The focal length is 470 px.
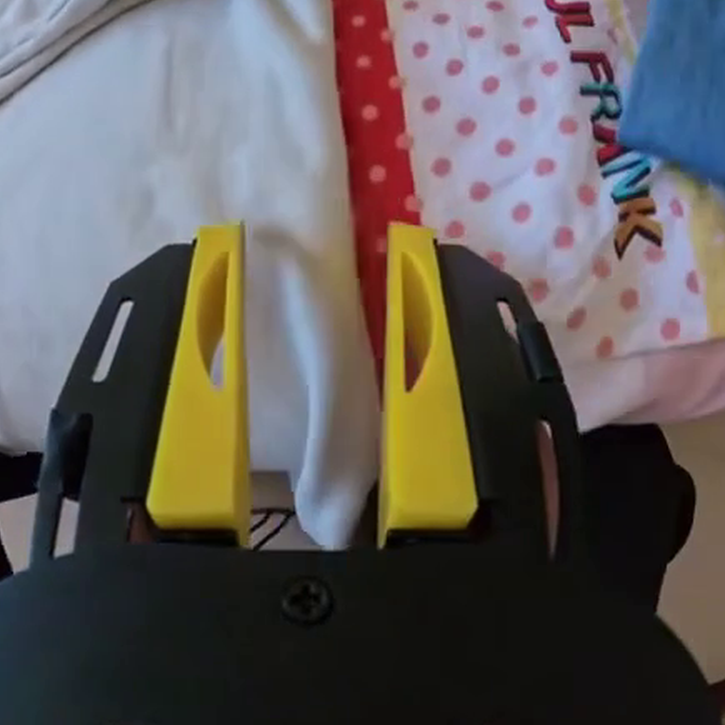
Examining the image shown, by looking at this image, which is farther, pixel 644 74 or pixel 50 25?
pixel 50 25

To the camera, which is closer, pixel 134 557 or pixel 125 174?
pixel 134 557

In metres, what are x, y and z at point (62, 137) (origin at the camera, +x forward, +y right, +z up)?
(0.226, -0.186, 0.131)

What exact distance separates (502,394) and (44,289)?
24.3 cm

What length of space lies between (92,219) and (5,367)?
0.106m

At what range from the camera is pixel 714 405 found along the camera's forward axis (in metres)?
0.180

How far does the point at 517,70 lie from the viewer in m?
0.182

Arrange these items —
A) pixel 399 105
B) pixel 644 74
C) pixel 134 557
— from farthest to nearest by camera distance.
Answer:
pixel 399 105, pixel 644 74, pixel 134 557

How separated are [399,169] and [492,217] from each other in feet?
0.153

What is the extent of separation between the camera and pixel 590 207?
6.81 inches

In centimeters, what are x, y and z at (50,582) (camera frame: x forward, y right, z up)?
(4.9, -3.8, -3.0)

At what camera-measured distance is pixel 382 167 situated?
0.193 meters

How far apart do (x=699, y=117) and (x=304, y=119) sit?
174 mm

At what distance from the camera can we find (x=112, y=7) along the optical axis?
0.732 ft

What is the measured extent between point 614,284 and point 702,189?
0.061 meters

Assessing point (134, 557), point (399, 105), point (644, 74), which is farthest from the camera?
point (399, 105)

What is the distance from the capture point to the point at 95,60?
229 mm

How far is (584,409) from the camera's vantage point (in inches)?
7.34

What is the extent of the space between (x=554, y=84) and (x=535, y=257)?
8.4 centimetres

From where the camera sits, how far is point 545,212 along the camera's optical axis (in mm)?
176

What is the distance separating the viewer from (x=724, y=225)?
0.162 metres

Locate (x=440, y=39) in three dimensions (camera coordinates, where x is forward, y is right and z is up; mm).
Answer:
(191, 43, 155)

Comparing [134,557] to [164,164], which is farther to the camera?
[164,164]
